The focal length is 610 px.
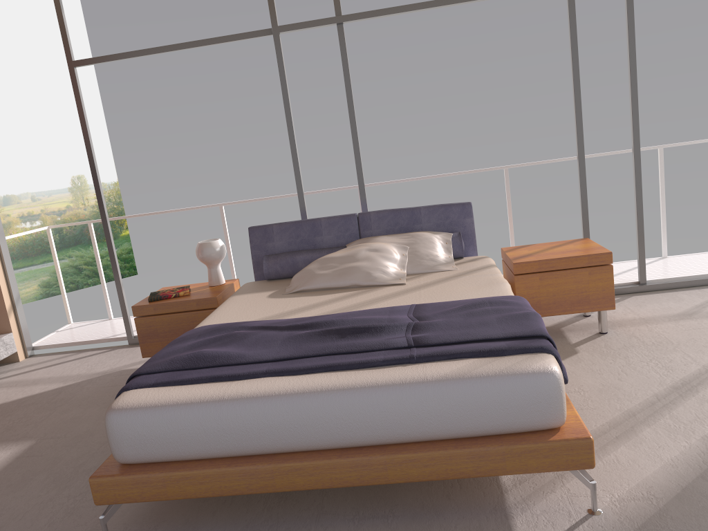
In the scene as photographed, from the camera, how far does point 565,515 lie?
230 cm

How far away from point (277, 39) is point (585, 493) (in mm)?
3817

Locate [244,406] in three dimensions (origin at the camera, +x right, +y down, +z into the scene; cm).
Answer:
(-42, 55, 238)

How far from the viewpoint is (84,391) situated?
4.40m

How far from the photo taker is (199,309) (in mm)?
4270

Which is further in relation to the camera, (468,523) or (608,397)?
(608,397)

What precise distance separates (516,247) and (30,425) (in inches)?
137

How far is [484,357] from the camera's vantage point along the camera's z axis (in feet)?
7.99

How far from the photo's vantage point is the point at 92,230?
19.7ft

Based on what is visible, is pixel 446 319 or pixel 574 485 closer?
pixel 574 485

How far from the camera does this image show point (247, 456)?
2445 mm

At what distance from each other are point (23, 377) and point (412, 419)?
391cm

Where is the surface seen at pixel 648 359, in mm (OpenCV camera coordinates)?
(1729, 549, 3595)

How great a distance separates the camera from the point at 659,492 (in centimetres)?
236

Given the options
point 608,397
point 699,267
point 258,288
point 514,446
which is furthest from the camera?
point 699,267

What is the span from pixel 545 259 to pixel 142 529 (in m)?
2.80

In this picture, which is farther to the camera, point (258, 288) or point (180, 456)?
point (258, 288)

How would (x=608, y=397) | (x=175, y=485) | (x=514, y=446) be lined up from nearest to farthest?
1. (x=514, y=446)
2. (x=175, y=485)
3. (x=608, y=397)

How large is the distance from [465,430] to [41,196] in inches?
875

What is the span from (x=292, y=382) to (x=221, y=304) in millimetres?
1683

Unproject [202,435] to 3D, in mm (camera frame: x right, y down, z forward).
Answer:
(-596, 669, 2409)

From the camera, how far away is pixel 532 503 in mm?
2397

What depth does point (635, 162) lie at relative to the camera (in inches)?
186
